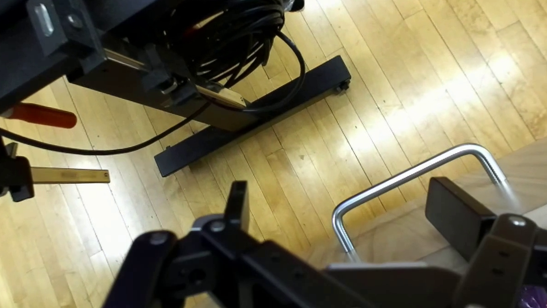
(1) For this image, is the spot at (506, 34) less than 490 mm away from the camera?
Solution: no
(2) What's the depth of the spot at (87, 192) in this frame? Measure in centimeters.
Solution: 115 cm
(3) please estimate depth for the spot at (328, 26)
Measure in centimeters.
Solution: 97 cm
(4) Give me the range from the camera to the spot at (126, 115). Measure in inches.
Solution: 44 in
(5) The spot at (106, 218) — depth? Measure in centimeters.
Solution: 112 cm
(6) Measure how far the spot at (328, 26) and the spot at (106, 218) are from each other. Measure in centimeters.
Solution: 94 cm
